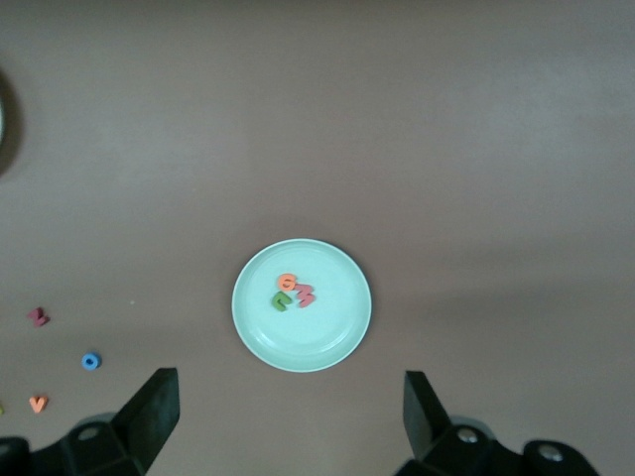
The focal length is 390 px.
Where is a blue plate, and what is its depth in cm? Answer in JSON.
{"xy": [310, 337], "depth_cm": 57.5}
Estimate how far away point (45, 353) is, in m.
0.590
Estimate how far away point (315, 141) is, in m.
0.537
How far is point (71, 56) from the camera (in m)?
0.525
